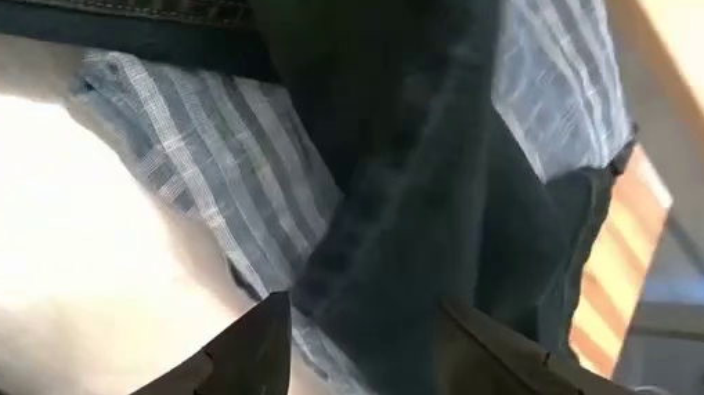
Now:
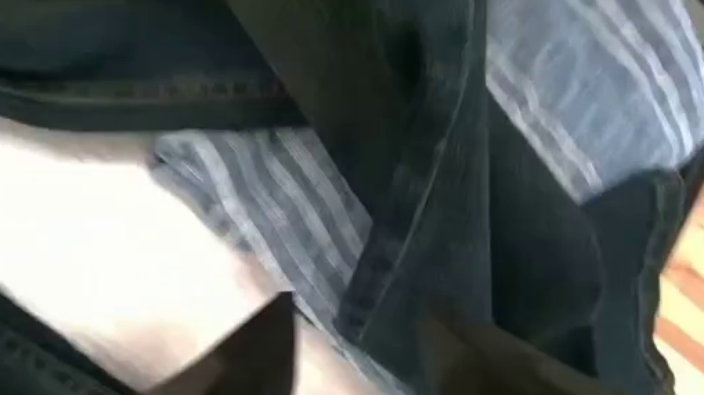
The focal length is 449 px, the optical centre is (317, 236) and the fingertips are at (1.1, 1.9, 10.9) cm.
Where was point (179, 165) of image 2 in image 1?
[108, 91]
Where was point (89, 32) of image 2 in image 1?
out of view
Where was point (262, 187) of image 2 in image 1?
[210, 128]
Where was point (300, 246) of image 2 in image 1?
[252, 204]
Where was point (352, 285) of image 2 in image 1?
[320, 246]
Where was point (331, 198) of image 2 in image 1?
[287, 152]
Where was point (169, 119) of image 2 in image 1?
[104, 33]
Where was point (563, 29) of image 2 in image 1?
[515, 27]
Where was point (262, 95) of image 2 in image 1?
[220, 22]
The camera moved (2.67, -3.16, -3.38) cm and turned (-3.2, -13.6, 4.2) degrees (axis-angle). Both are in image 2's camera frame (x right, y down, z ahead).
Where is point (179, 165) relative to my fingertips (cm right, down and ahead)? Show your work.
Match in image 1: (108, 91)
Lens distortion: small
With the camera's turn undone = (108, 91) rotated by (3.2, 13.6, -4.2) degrees = (214, 87)
Parallax in y = 87 - 165 = -78 px
Pixels from centre = 87 - 236 = -149 px
Depth = (focal length * move down - pixels from centre * move ahead) / parallax = (449 * (-3.16) - (-149) * (-3.38)) / (-78) = (-1418.84 - 503.62) / (-78) = -1922.46 / (-78) = 24.6 cm
Right of the camera = (x - centre x) * depth / focal length = (179 - 317) * 24.6 / 449 = -7.6 cm
Down from the camera = (y - centre y) * depth / focal length = (165 - 236) * 24.6 / 449 = -3.9 cm
Offset = (right, down, depth) - fingertips = (-7.6, -3.9, 24.6) - (1.1, 1.9, 10.9) = (-8.7, -5.8, 13.7) cm
Would the fingertips close on that exact spot? no
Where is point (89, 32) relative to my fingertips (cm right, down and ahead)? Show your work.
Match in image 1: out of view, so can't triangulate
Depth by eye: about 21.7 cm
Right of the camera: about -11.2 cm
Down from the camera: about -10.0 cm
Offset = (right, down, depth) - fingertips = (-11.2, -10.0, 21.7) - (1.1, 1.9, 10.9) = (-12.3, -11.9, 10.8) cm
Would the fingertips close on that exact spot? no
